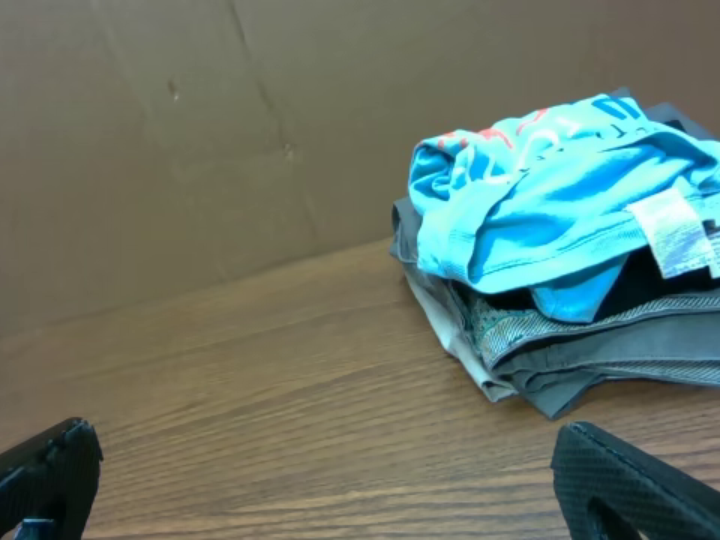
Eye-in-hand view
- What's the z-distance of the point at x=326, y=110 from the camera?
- 568 millimeters.
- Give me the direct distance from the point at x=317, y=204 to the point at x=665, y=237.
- 416 millimeters.
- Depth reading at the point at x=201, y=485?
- 343 millimeters.
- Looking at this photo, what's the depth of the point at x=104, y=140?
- 572 millimeters.
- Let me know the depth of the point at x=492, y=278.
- 297 millimeters.
